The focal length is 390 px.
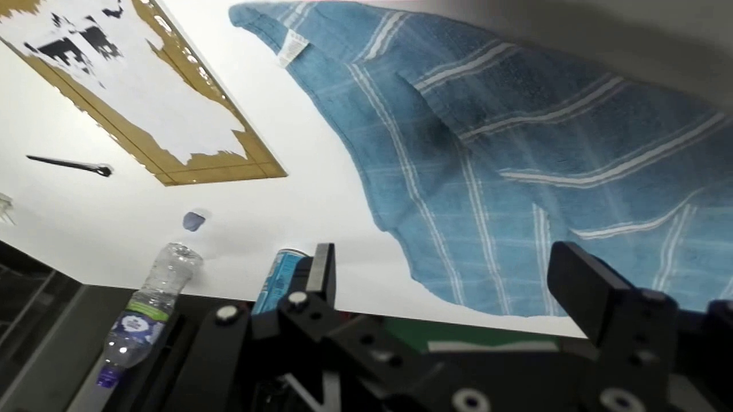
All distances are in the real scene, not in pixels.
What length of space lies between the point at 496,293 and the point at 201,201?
0.433 meters

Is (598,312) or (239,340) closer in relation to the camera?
(239,340)

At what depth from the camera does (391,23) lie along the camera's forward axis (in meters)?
0.259

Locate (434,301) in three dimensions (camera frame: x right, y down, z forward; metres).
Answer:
(0.120, 0.156, 0.638)

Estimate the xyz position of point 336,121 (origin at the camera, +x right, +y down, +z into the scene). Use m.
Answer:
(-0.022, -0.078, 0.362)

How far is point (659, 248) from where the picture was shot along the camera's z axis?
15.20 inches

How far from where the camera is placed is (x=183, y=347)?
4.199m

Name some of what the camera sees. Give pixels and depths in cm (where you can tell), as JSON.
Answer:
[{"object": "clear bottle", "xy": [143, 320]}, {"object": "small white tag", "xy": [293, 47], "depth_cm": 28.1}, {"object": "blue towel", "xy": [412, 171], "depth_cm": 36.9}]

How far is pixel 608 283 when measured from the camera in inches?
4.71

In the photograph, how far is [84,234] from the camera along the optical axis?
815 millimetres

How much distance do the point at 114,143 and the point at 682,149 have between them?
57.9cm

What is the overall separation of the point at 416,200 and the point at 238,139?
0.662 ft

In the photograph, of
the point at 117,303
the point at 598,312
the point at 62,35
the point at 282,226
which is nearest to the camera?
the point at 598,312

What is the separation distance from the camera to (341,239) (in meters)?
0.550

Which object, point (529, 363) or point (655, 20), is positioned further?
point (655, 20)

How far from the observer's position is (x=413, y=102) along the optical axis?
12.51 inches

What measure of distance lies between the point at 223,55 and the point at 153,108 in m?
0.131

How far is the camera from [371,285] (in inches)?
25.63
